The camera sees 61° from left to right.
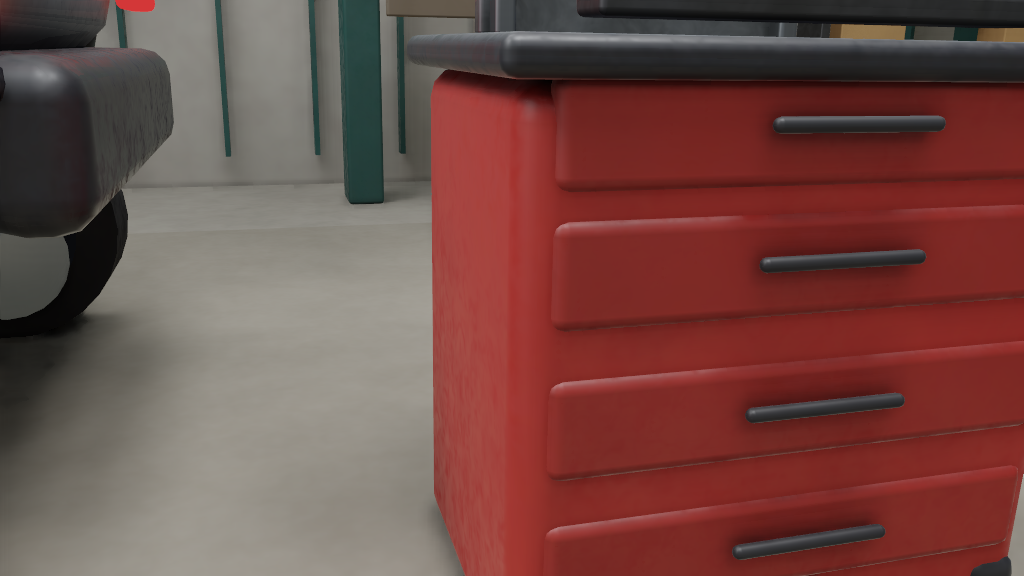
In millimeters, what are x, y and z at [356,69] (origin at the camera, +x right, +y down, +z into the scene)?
(-847, -1191, 4755)

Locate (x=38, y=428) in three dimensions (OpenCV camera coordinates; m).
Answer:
(-1.106, 0.328, 2.039)

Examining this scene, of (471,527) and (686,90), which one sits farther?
(471,527)

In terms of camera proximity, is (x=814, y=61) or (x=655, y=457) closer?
(x=814, y=61)

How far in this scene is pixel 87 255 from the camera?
2.644 meters

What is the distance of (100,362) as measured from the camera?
246.1 cm

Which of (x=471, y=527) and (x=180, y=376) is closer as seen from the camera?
(x=471, y=527)

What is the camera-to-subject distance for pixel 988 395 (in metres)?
1.254

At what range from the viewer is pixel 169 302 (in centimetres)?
303.4

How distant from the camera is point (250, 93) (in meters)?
5.410

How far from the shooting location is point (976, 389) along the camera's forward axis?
124.5 cm

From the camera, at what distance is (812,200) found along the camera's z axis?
1101mm

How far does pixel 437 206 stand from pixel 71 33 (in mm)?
1184

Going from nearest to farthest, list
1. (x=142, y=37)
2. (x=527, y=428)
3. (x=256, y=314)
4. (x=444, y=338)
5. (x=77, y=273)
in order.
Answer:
(x=527, y=428) → (x=444, y=338) → (x=77, y=273) → (x=256, y=314) → (x=142, y=37)

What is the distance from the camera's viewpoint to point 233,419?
6.907ft

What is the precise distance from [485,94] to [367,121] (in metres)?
3.836

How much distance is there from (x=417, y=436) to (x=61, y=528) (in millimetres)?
747

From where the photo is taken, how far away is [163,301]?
3.045 meters

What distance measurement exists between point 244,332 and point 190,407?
58.8cm

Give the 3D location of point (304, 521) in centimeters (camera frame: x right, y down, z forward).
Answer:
(-39.5, 44.5, 166.3)

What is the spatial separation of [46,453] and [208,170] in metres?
3.814

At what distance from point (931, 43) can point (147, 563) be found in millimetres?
1459

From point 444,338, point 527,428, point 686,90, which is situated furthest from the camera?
point 444,338
